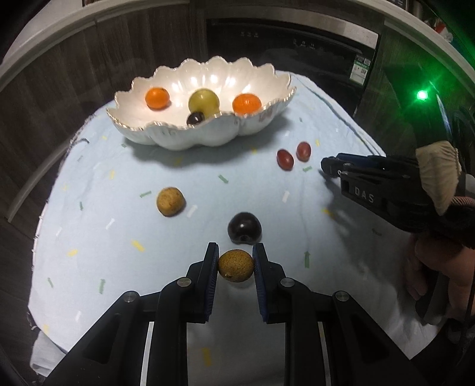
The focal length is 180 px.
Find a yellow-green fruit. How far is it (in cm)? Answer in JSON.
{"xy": [236, 263], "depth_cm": 10.0}
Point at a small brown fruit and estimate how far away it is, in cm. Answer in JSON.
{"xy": [170, 200], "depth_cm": 16.3}
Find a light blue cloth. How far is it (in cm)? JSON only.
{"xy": [104, 241], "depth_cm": 15.5}
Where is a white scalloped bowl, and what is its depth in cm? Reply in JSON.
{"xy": [164, 128], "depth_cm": 15.3}
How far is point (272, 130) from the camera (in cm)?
25.1
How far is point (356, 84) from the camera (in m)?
0.337
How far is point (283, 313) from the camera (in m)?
0.061
